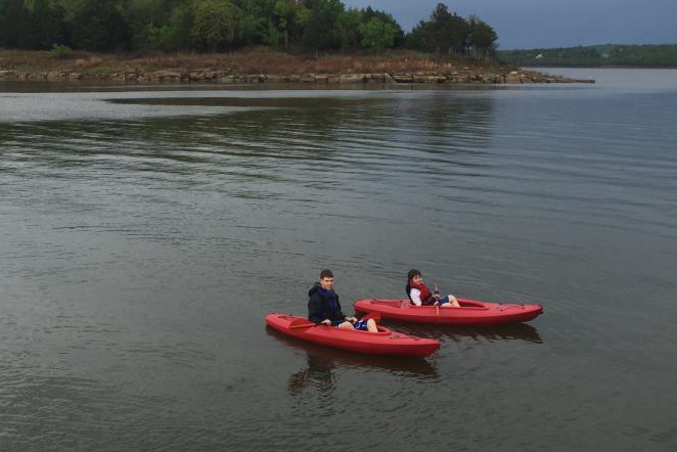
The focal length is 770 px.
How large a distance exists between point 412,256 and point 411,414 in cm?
1026

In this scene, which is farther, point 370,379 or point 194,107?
point 194,107

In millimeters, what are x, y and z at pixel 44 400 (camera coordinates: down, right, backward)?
(3294, -5554, -14308)

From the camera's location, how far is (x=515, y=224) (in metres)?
28.9

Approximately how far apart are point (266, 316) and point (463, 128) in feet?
153

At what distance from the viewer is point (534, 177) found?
3948cm

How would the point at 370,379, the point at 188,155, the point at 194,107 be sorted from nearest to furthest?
1. the point at 370,379
2. the point at 188,155
3. the point at 194,107

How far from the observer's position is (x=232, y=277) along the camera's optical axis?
72.4 ft

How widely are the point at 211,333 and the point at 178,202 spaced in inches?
561

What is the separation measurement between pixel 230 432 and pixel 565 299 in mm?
11199

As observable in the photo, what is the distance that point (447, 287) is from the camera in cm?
2191

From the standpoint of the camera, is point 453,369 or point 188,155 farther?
point 188,155

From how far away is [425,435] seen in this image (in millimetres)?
13880

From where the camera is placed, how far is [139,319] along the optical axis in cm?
1858

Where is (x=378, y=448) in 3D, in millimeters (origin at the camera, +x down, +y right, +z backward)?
(3767, 668, -13336)

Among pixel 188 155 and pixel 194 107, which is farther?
pixel 194 107

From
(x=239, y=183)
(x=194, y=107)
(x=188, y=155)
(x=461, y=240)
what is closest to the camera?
(x=461, y=240)

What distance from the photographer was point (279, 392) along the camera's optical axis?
15.4m

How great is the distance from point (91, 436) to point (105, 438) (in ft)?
0.89

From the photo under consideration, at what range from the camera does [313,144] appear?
5026 centimetres

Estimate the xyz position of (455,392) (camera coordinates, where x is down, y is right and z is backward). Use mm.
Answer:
(3314, 2323, -15779)

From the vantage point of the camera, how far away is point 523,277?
75.1ft

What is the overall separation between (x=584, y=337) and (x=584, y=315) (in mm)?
1571
